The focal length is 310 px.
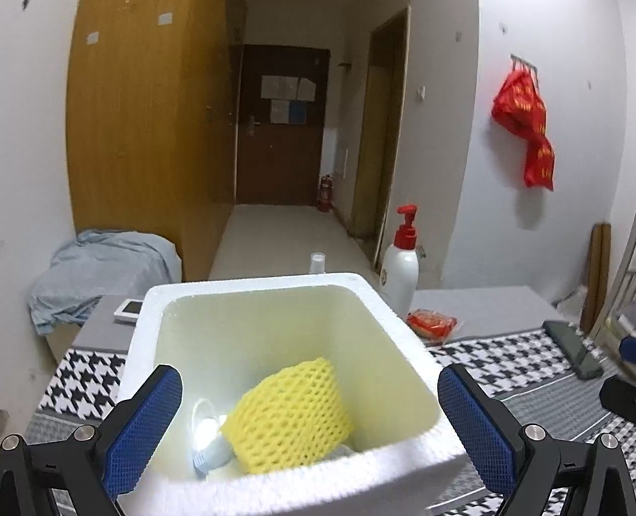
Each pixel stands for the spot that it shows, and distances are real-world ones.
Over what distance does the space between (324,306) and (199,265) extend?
163.4 cm

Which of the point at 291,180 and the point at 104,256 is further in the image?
the point at 291,180

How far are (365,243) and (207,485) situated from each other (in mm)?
2836

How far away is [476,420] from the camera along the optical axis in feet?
0.243

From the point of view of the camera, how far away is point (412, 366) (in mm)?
160

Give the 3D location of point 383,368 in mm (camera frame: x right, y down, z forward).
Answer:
(42, 70, 187)

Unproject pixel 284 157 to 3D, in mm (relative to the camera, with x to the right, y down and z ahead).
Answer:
(-410, -1240, 3658)

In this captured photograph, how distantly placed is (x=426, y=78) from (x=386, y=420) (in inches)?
74.16

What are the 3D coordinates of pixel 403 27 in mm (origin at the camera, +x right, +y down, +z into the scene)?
(629, -1679, 1726)

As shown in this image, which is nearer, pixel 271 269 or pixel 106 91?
pixel 106 91

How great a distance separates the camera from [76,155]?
1048 millimetres

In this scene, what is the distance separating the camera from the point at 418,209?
173.3 cm

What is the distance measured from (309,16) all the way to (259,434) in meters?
4.140

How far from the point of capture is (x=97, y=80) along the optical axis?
36.58 inches

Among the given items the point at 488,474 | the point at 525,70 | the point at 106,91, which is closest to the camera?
the point at 488,474

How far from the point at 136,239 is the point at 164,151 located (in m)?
0.403

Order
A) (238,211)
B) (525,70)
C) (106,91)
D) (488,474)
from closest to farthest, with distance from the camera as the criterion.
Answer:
(488,474), (106,91), (525,70), (238,211)

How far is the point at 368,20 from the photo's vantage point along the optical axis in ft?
7.622

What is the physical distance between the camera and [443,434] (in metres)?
0.116

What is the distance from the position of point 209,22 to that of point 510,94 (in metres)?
1.595

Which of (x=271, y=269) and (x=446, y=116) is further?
(x=271, y=269)

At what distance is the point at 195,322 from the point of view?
0.210 meters

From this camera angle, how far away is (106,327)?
385mm
